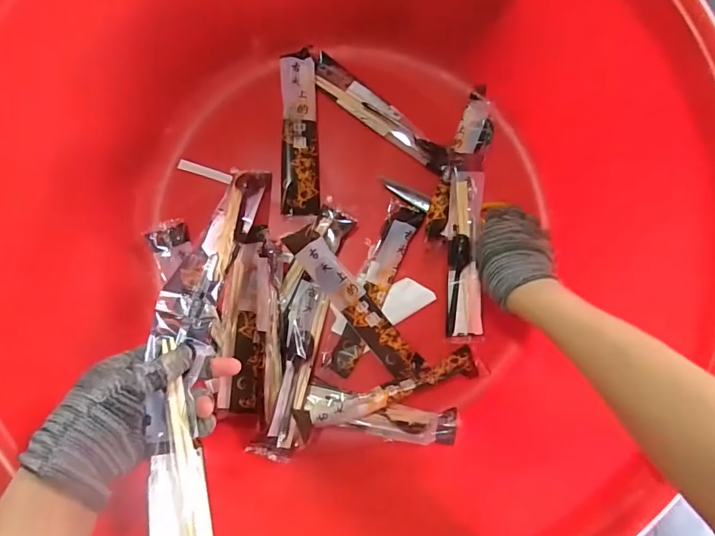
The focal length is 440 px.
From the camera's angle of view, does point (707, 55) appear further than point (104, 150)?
No

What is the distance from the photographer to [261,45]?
1.905ft

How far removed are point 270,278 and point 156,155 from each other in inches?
8.69

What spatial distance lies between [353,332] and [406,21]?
1.398 ft

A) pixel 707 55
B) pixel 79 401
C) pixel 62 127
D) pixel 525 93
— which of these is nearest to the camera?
pixel 79 401

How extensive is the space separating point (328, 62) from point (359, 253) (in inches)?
10.52

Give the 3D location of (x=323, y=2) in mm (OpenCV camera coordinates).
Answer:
(-45, -348, 583)

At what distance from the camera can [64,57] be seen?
1.418 ft

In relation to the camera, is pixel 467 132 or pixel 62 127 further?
pixel 467 132

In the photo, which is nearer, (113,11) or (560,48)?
(113,11)

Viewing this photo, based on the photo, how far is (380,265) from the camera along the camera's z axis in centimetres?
55.3

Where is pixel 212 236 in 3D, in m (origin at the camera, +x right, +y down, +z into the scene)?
(-0.147, -0.032, 0.453)

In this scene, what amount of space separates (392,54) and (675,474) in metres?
0.562

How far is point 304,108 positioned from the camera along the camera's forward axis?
56.5 centimetres

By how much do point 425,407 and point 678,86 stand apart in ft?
1.394

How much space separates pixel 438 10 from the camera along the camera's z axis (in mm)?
596

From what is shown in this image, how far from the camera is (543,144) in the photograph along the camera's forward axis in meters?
0.563

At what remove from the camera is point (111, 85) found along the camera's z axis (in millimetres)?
487

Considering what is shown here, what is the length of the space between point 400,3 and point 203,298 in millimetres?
473

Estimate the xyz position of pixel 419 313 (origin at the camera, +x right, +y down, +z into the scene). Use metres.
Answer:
(0.078, 0.057, 0.556)

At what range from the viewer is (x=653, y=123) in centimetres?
43.9

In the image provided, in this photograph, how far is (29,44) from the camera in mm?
397

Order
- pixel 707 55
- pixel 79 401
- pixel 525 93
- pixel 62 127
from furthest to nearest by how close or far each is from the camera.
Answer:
pixel 525 93, pixel 62 127, pixel 707 55, pixel 79 401
